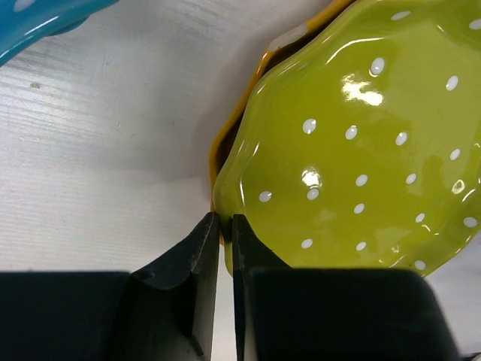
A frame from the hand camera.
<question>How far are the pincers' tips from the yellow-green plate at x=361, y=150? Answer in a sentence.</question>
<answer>The yellow-green plate at x=361, y=150 is located 0.080 meters from the end effector's fingertips.</answer>
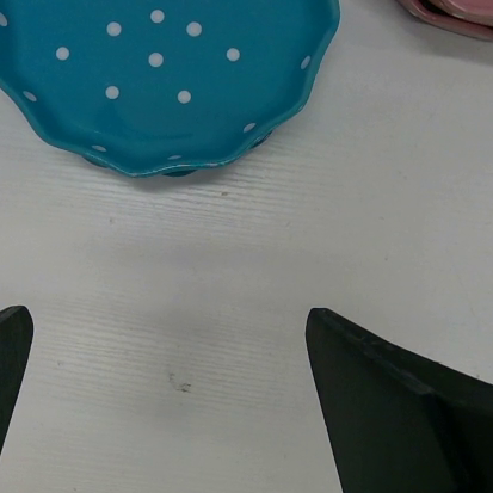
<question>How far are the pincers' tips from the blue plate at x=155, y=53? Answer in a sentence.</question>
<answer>The blue plate at x=155, y=53 is located 0.178 meters from the end effector's fingertips.</answer>
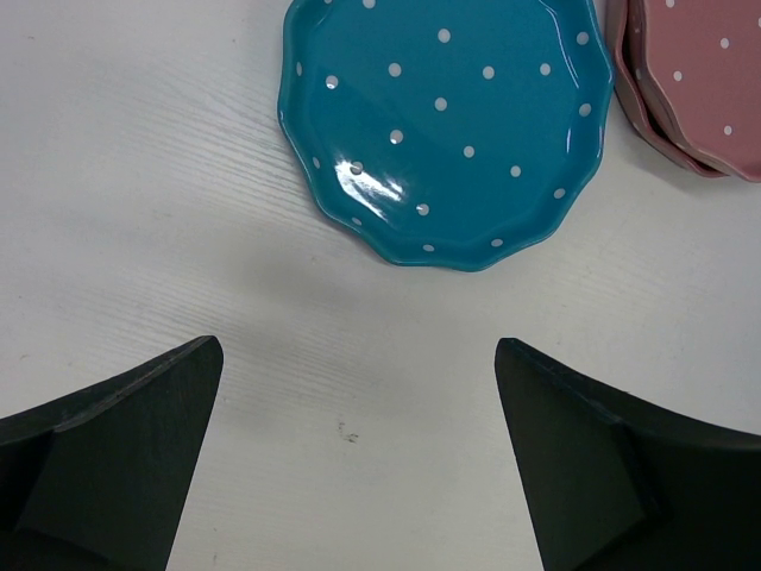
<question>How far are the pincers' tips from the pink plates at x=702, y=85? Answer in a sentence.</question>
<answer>The pink plates at x=702, y=85 is located 0.281 meters from the end effector's fingertips.</answer>
